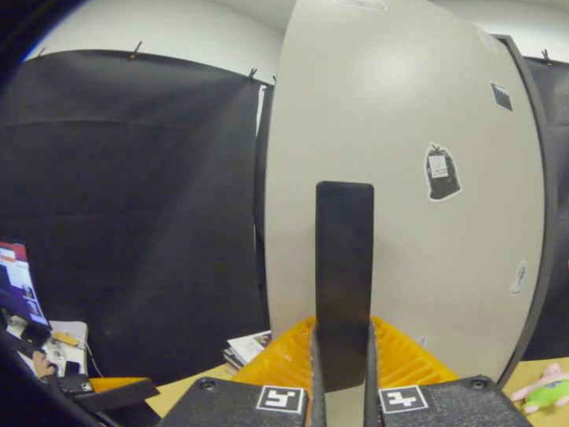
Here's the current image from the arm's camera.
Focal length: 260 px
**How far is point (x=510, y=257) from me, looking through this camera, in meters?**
0.195

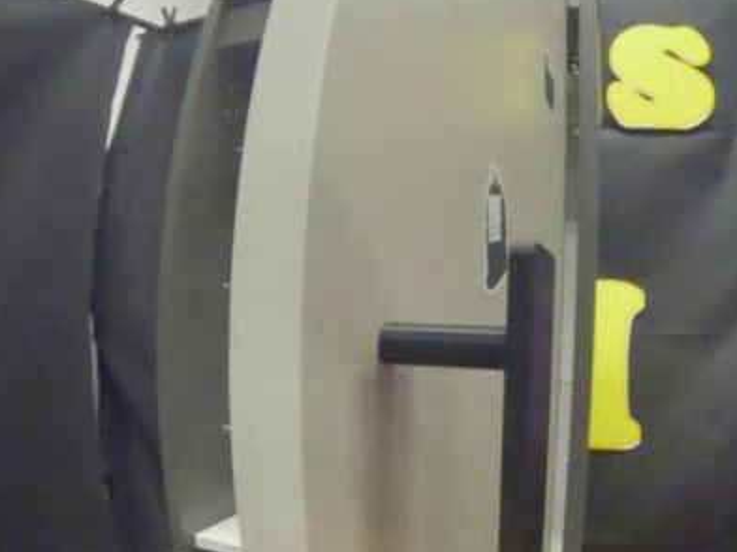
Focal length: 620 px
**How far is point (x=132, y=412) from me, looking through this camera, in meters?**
1.132

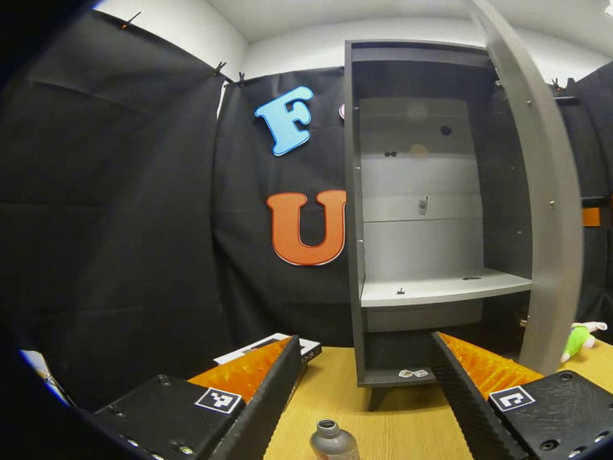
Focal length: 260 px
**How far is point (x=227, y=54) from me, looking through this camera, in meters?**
1.346

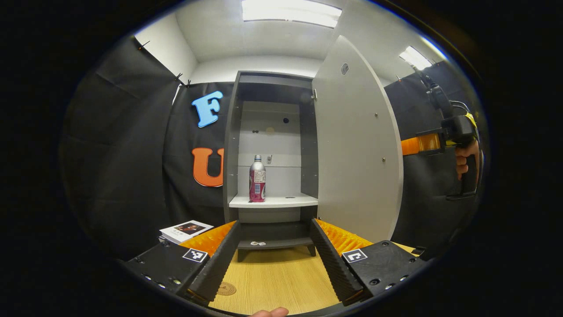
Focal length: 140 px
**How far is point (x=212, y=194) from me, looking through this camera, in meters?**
0.796

